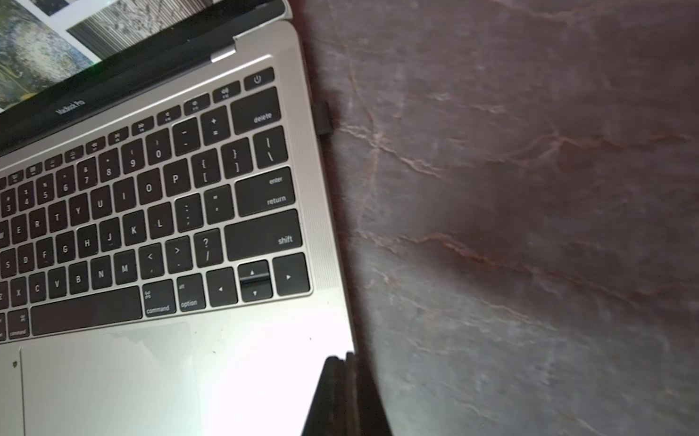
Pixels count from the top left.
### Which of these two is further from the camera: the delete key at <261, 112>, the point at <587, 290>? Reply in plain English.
Of the delete key at <261, 112> and the point at <587, 290>, the one sitting further away is the delete key at <261, 112>.

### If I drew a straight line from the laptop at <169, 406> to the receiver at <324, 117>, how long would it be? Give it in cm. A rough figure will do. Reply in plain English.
The distance from the laptop at <169, 406> to the receiver at <324, 117> is 16 centimetres.

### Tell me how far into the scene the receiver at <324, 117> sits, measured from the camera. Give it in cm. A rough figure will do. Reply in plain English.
The camera sees the receiver at <324, 117> at a depth of 15 centimetres.

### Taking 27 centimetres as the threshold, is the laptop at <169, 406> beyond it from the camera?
no

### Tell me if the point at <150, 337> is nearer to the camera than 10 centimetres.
no

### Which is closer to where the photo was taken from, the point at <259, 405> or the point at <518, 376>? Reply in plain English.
Between the point at <259, 405> and the point at <518, 376>, the lens is nearest to the point at <518, 376>.

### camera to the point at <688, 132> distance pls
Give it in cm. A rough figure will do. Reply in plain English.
The range from the camera to the point at <688, 132> is 11 centimetres.

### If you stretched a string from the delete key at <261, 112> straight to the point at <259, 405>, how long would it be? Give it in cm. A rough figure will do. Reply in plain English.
The distance of the delete key at <261, 112> from the point at <259, 405> is about 13 centimetres.

